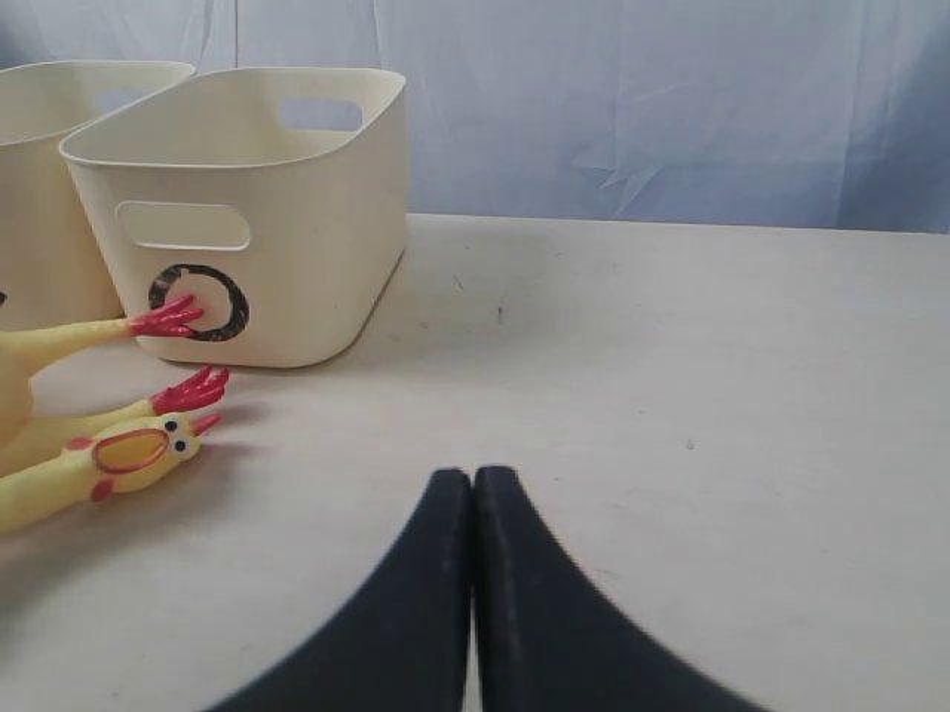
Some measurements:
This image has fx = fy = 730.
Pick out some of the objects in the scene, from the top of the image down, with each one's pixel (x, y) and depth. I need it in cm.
- beige plastic bin: [287, 239]; 42.1 cm
- beige plastic bin: [52, 270]; 48.7 cm
- yellow rubber chicken: [131, 456]; 36.2 cm

